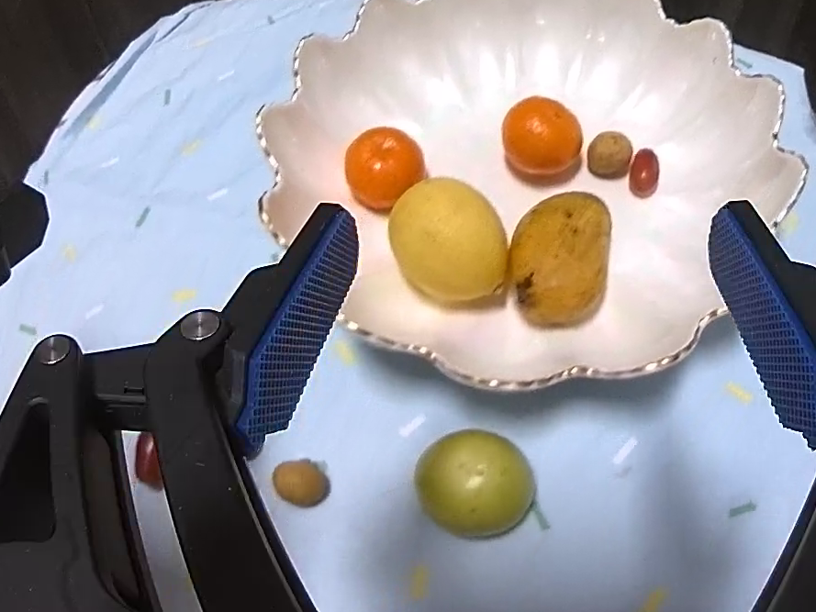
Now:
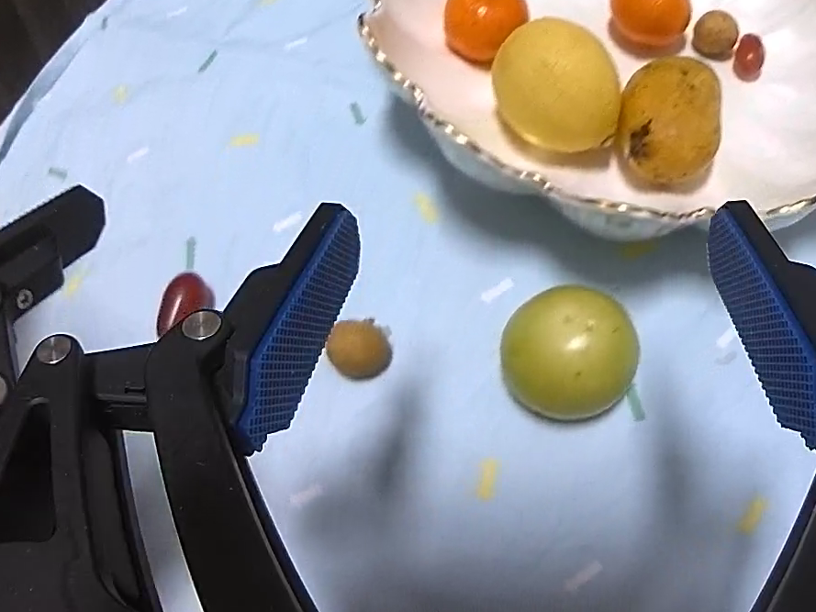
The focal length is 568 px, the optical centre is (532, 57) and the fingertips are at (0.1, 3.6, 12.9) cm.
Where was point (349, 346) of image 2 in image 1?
[291, 483]
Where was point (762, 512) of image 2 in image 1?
[662, 600]
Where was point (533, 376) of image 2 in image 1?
[441, 507]
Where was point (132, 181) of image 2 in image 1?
[93, 337]
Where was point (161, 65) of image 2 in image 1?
[101, 221]
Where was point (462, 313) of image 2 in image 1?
[384, 445]
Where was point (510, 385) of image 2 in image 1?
[427, 510]
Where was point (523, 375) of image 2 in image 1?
[434, 505]
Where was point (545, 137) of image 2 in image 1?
[440, 290]
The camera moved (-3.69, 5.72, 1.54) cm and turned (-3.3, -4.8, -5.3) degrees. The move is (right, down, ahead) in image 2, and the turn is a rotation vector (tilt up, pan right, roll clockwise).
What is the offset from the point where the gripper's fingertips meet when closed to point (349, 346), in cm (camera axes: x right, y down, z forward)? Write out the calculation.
In image 1: (291, 483)
Lens distortion: too large to triangulate
Depth by eye ≈ 17.5 cm
Right of the camera ≈ -6.5 cm
Down from the camera ≈ 10.2 cm
From the fingertips = (right, down, depth) - fingertips = (-6.5, 10.2, 17.5) - (0.1, 3.6, 12.9) = (-6.6, 6.6, 4.6) cm
Between the fingers? no
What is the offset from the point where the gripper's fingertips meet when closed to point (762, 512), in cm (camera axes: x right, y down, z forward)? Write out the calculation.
In image 1: (662, 600)
Lens distortion: too large to triangulate
Depth by eye ≈ 14.2 cm
Right of the camera ≈ 8.3 cm
Down from the camera ≈ 16.4 cm
From the fingertips = (right, down, depth) - fingertips = (8.3, 16.4, 14.2) - (0.1, 3.6, 12.9) = (8.2, 12.8, 1.3) cm
Between the fingers? no
